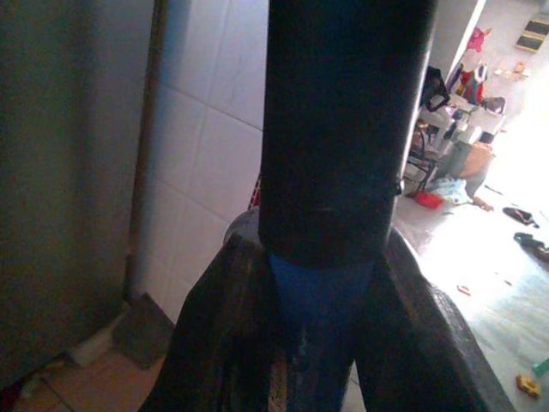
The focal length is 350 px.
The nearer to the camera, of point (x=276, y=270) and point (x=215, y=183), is point (x=276, y=270).
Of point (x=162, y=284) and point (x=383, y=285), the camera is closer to point (x=383, y=285).
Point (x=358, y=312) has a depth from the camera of 7 cm.
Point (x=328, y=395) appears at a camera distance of 8 cm.
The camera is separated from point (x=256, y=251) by 7 cm.
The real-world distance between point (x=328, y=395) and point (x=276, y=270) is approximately 4 cm.
